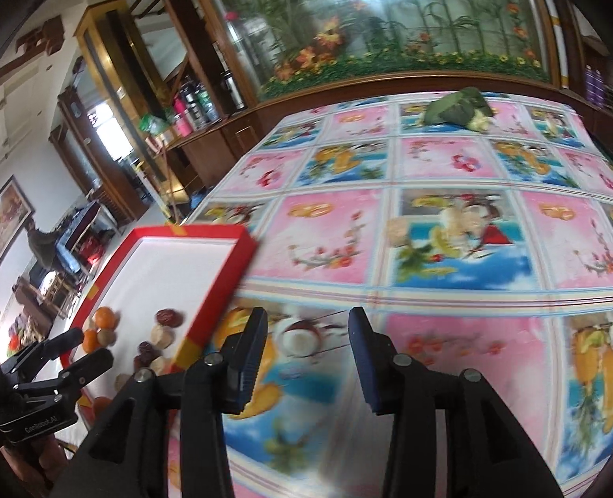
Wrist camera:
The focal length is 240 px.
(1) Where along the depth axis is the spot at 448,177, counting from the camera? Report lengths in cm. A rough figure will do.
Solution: 23
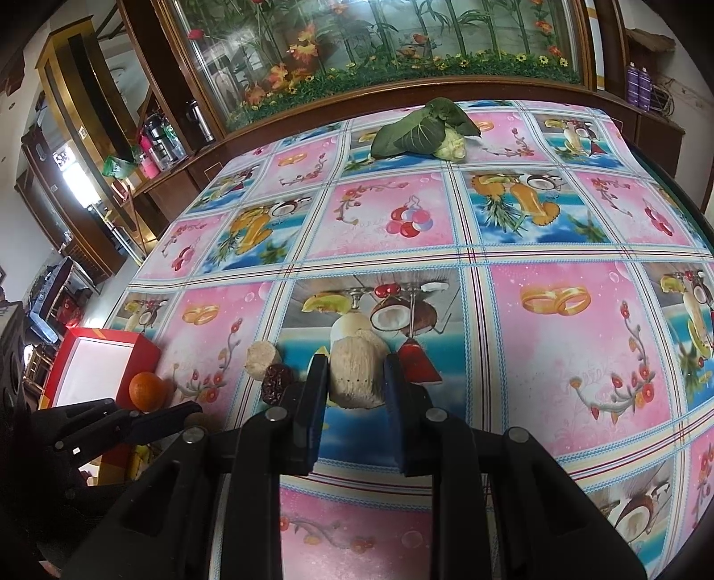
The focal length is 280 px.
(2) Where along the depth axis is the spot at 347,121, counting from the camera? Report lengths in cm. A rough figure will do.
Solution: 40
